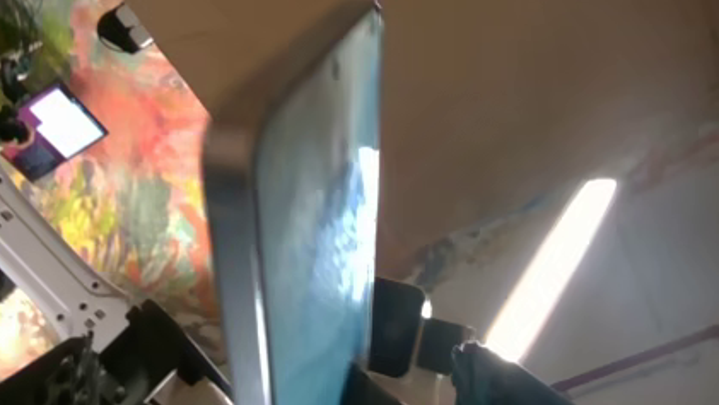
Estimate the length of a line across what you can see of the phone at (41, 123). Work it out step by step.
True size: about 31.3 cm
Endpoints: (26, 100), (66, 160)
Size in the image = sqrt((66 - 26)^2 + (160 - 100)^2) = 72 px
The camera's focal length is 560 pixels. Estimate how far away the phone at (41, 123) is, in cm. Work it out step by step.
Depth = focal length * true size / size in the image = 560 * 31.3 / 72 = 243.4 cm
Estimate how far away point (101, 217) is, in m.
2.859
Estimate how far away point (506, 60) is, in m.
0.876
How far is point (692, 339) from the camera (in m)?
2.573
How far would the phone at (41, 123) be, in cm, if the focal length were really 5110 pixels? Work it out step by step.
Depth = focal length * true size / size in the image = 5110 * 31.3 / 72 = 2221.4 cm
